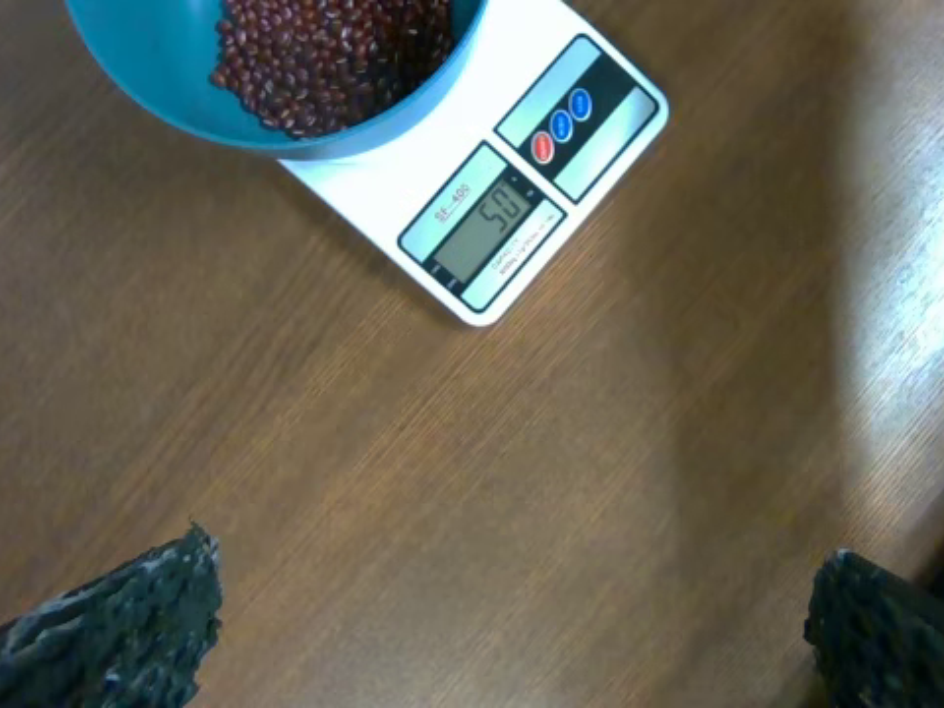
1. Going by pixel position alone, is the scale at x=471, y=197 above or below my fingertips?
above
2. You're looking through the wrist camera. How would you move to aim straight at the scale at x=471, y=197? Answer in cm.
2.8 centimeters to the left, 0.3 centimeters up
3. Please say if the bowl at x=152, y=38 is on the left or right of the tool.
left
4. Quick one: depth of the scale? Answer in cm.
31.5 centimeters
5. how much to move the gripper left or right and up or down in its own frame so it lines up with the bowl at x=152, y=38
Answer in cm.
15.8 centimeters to the left, 7.5 centimeters up
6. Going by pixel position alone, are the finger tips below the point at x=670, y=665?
no
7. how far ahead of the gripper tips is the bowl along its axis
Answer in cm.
22.7 centimeters
